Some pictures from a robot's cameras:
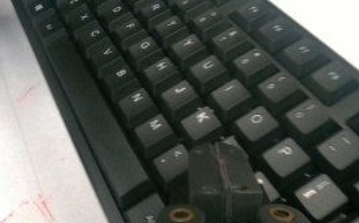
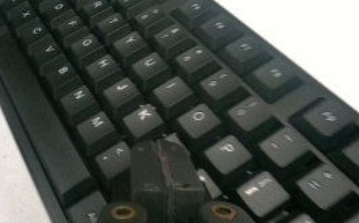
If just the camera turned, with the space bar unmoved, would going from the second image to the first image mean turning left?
Yes.
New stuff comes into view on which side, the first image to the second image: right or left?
Right.
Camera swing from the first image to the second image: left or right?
Right.
